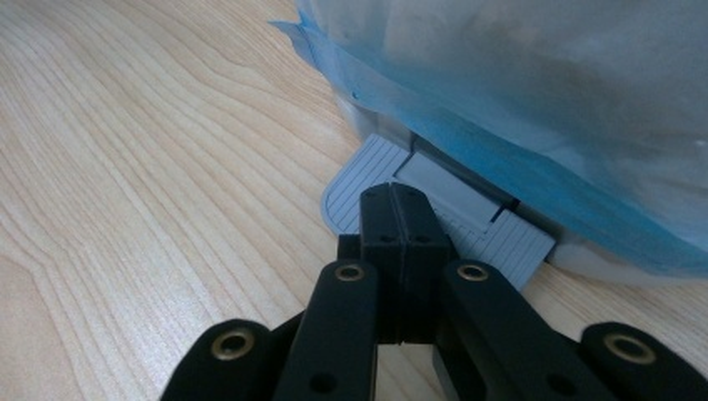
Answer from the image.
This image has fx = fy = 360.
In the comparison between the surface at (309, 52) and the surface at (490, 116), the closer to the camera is the surface at (490, 116).
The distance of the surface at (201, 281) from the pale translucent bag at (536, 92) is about 11.4 centimetres.
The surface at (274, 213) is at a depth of 13.6 centimetres.
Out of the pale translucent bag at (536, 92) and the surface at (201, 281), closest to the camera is the pale translucent bag at (536, 92).
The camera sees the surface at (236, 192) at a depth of 14.2 centimetres.
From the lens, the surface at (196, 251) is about 13.1 centimetres away.
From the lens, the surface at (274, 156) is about 15.0 centimetres away.
